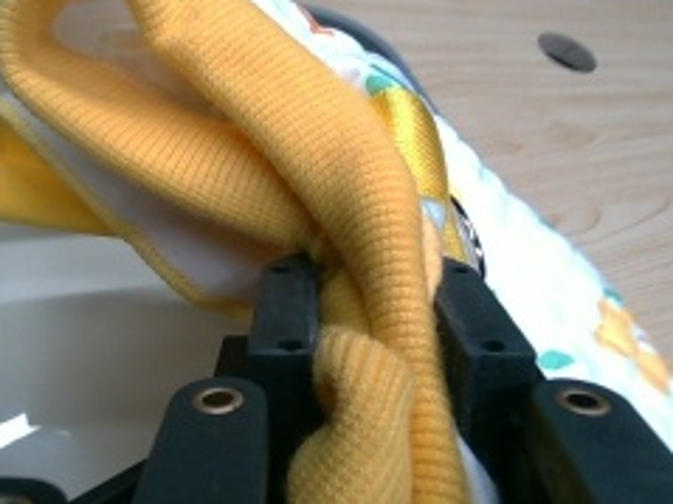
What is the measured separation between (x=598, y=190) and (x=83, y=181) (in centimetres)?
33.7

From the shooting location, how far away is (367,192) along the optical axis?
3.54 inches

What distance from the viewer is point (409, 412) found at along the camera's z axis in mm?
76

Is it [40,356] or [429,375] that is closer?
[429,375]

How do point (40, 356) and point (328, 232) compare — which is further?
point (40, 356)

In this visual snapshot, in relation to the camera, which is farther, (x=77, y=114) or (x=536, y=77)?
(x=536, y=77)

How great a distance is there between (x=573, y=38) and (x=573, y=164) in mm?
163

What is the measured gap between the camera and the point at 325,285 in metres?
0.098

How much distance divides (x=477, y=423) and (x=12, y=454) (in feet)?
0.568

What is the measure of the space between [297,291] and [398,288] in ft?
0.052

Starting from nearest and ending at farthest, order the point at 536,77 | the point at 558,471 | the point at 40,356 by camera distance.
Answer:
the point at 558,471
the point at 40,356
the point at 536,77

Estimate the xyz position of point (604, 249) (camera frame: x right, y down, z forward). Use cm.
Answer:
(14.9, -0.1, 35.0)

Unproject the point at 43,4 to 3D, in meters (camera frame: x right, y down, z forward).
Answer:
(-0.045, -0.038, 0.093)

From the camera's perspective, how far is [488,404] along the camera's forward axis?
0.078 metres

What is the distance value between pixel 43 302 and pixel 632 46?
49.6 centimetres

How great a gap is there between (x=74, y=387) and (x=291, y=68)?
16.5 cm

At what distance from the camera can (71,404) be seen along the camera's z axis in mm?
208

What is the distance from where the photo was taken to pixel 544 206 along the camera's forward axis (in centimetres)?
35.6

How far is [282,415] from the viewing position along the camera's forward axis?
7.8 cm

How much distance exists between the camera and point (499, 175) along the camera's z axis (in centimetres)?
36.2

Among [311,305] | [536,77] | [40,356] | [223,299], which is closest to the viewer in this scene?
[311,305]

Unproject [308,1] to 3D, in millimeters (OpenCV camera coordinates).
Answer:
(-19, -168, 415)

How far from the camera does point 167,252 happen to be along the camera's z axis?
126mm
